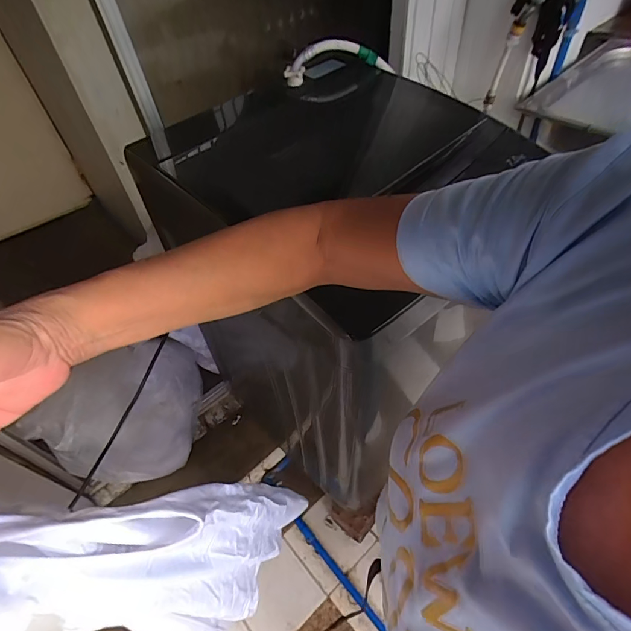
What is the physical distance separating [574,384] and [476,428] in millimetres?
58

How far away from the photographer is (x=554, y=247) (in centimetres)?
19.6

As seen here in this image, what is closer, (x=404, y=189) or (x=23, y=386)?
(x=23, y=386)

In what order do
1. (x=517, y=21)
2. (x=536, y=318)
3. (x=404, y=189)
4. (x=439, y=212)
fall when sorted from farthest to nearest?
(x=517, y=21), (x=404, y=189), (x=439, y=212), (x=536, y=318)

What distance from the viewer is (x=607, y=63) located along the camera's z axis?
131.2 centimetres

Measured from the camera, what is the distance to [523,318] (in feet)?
0.708

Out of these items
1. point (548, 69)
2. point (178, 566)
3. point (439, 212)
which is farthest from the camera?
point (548, 69)

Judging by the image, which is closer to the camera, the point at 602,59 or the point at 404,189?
the point at 404,189

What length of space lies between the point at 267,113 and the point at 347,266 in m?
0.663

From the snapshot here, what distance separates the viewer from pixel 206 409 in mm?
1370

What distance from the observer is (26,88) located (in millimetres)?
1791

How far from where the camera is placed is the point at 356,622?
1.036 meters

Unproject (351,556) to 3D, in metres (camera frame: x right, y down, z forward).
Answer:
(0.104, 0.685, 1.131)

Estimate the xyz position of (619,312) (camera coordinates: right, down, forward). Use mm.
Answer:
(128, -1, 168)

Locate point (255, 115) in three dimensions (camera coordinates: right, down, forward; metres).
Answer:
(-0.130, -0.432, 0.860)

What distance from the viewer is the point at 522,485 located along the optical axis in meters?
0.179

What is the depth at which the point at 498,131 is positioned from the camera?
68.6 centimetres

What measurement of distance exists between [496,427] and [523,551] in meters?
0.054

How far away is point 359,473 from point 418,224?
1037 mm

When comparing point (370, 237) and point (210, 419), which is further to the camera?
point (210, 419)

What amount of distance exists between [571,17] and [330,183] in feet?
2.698

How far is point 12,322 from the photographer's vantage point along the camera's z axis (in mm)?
225

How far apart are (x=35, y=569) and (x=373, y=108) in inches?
34.39
